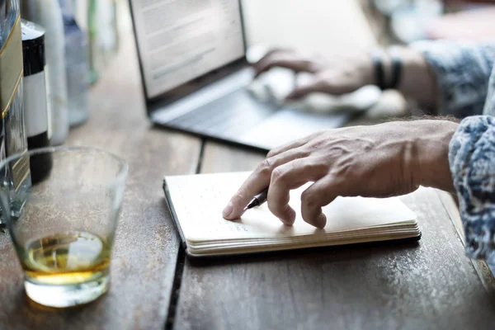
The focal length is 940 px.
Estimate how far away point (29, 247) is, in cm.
75.8
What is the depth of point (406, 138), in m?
0.874
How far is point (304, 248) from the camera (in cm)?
84.3
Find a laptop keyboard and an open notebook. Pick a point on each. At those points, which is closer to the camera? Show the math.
Laptop keyboard: at (225, 115), depth ≈ 117.9 cm
Open notebook: at (267, 229), depth ≈ 85.2 cm
Comparison: 85.2 < 117.9
Closer: open notebook
